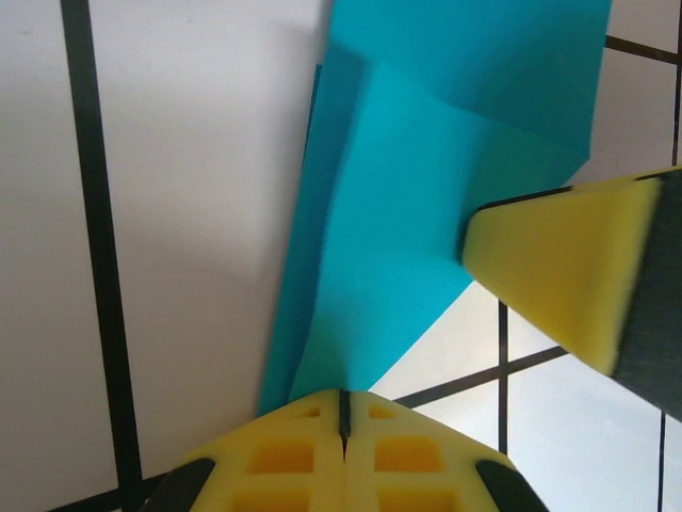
Prompt: Any idea how far pixel (211,397) is from pixel (36,240)? In cm, please.
Response: 4.1

Prompt: how far away is pixel (211,397) from the camera in this shot
In cm, please.
Response: 8.3

Prompt: Along the viewing direction, how far away is pixel (126,319)? In cm, please.
Response: 7.4

Prompt: what depth is pixel (531,72) at
In cm, please.
Response: 11.9

